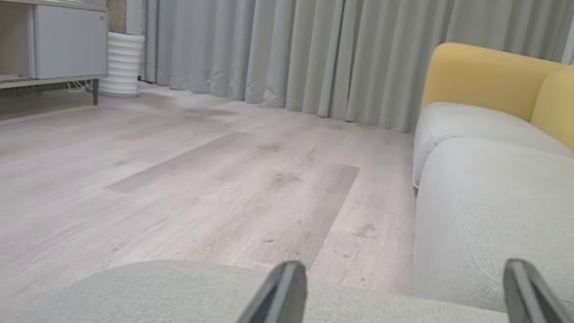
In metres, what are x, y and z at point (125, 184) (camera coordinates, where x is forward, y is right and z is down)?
(1.776, -0.513, 0.083)

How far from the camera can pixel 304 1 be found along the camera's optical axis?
3.666 meters

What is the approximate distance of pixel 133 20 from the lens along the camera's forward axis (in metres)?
3.910

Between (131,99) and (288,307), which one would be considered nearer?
(288,307)

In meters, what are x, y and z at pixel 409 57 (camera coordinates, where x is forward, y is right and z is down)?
(3.583, 0.870, -0.744)

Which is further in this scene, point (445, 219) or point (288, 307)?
point (445, 219)

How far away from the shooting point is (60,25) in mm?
2576

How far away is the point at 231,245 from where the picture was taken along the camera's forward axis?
4.544ft

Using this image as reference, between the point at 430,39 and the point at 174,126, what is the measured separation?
1.870 metres

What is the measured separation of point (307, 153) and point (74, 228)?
132.3 centimetres

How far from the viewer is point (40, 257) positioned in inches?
48.01

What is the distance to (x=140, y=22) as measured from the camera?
3.921 meters

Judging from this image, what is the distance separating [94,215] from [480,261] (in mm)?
1159

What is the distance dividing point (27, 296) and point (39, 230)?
0.341m

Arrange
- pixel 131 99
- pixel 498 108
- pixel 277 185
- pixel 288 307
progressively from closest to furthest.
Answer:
1. pixel 288 307
2. pixel 277 185
3. pixel 498 108
4. pixel 131 99

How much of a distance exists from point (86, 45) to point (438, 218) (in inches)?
90.96

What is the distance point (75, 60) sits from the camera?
2.705m

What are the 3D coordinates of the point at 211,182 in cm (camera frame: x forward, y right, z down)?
(190.8, -26.2, 8.1)

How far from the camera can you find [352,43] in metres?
3.648

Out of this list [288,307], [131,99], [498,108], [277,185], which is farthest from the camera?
[131,99]

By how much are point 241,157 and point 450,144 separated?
1.065m

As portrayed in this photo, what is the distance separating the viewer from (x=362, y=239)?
5.016ft

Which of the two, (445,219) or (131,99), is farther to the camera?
(131,99)
